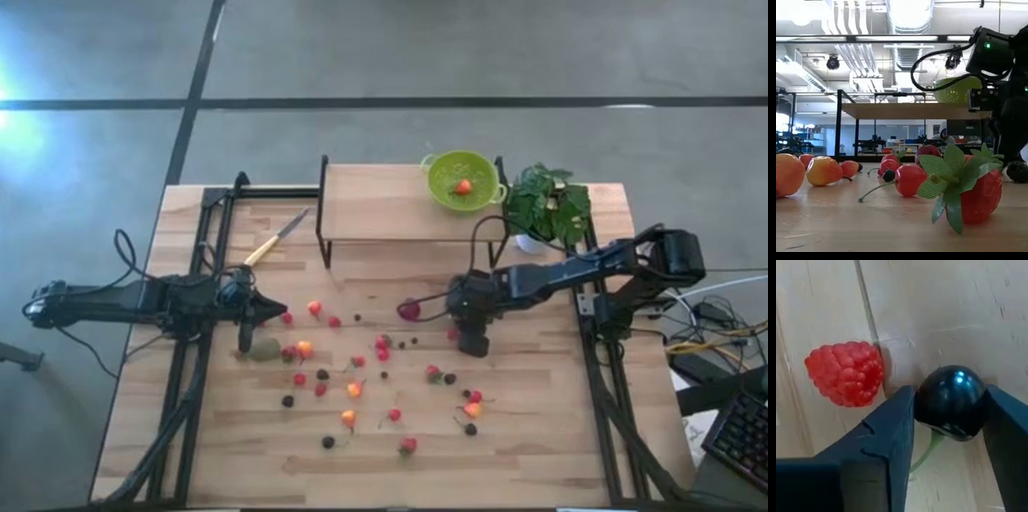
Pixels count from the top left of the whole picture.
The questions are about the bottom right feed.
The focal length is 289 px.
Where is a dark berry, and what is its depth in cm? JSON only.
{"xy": [951, 400], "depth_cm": 9.2}
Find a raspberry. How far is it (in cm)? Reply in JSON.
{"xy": [846, 374], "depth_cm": 9.3}
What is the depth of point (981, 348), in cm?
10.9
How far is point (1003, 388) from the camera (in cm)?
10.8
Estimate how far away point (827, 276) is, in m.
0.111
